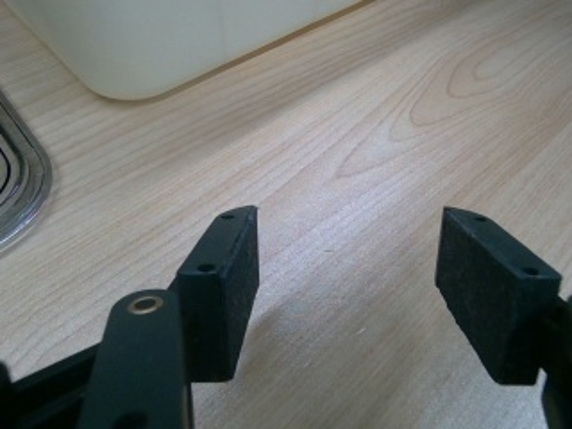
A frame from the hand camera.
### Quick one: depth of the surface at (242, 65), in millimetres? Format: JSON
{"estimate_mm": 191}

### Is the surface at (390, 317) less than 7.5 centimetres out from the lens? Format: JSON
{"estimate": false}

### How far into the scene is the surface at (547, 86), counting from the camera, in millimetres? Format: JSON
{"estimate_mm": 182}

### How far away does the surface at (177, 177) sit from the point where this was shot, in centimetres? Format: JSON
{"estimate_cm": 14.8}

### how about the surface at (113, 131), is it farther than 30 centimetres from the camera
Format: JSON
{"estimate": false}

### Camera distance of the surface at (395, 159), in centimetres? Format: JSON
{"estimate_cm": 15.3}

